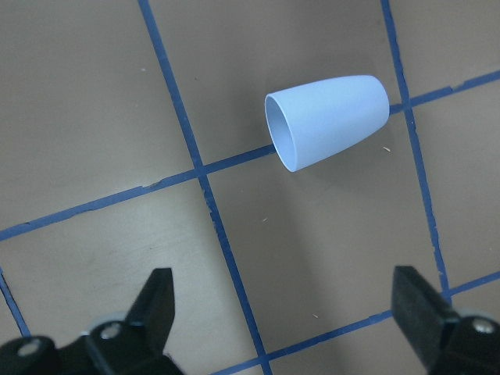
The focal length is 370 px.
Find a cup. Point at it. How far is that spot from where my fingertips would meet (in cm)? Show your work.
Where the fingertips would meet: at (282, 274), depth ~ 15.9 cm
Cup: at (316, 119), depth ~ 32.4 cm
Ahead = object depth - fingertip depth = 32.4 - 15.9 = 16.5 cm
Right of the fingertips ~ 4.2 cm
Down from the fingertips ~ -9.8 cm
Straight-line distance = sqrt(ahead**2 + right**2 + down**2) = sqrt(16.5**2 + 4.2**2 + (-9.8)**2) = 19.6 cm
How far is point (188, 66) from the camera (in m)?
0.374
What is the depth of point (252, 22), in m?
0.373
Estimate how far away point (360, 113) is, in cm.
33.6
